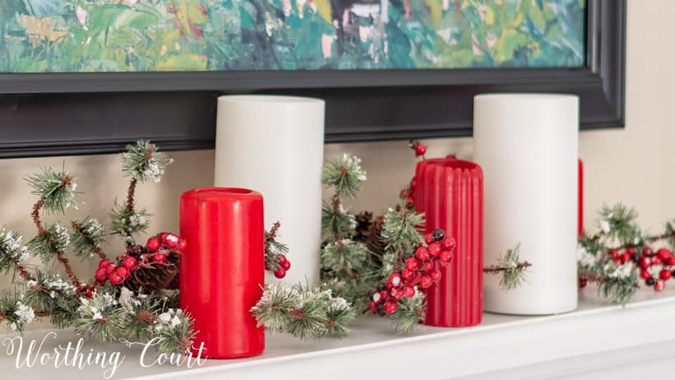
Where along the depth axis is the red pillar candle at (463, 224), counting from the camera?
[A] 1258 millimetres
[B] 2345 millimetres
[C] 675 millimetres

[A] 1258 millimetres

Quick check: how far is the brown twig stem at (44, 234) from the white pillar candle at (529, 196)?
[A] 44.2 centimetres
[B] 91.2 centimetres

[A] 44.2 centimetres

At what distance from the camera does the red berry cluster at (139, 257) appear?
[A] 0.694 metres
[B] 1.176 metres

[B] 1.176 metres

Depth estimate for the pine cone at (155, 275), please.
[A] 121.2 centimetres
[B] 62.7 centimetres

[A] 121.2 centimetres

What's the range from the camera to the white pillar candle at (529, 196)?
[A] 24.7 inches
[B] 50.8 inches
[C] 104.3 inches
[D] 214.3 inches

[B] 50.8 inches

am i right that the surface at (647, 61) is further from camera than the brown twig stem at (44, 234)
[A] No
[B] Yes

[B] Yes

